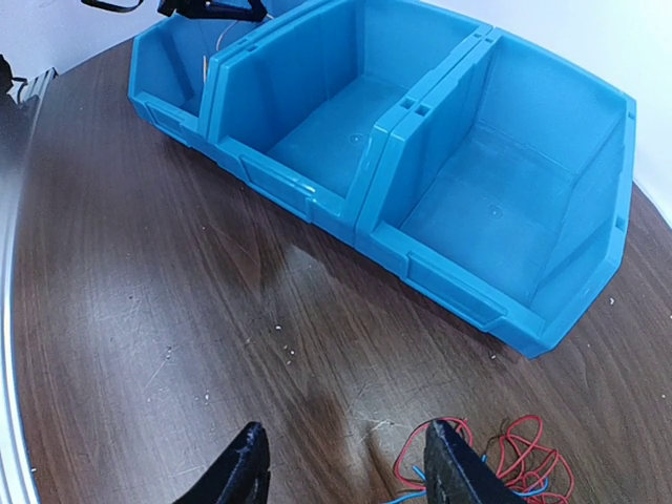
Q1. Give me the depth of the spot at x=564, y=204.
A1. 30.2 cm.

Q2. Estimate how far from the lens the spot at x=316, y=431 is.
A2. 22.1 cm.

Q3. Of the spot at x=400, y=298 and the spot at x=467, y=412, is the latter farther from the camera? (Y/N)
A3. N.

